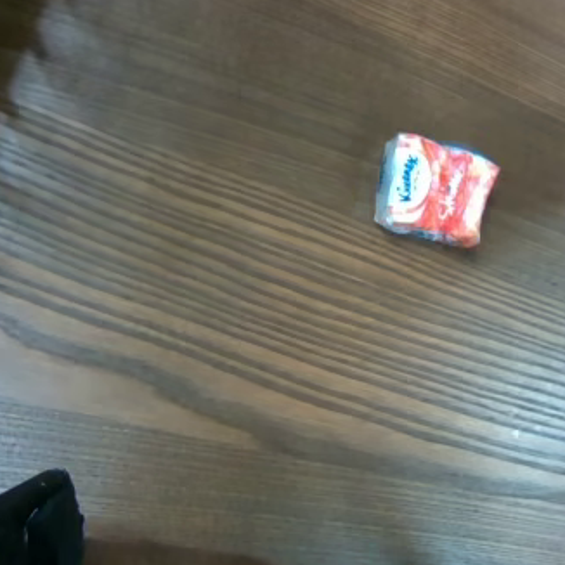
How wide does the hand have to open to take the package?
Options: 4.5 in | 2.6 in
2.6 in
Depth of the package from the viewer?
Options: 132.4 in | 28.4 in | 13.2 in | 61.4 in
13.2 in
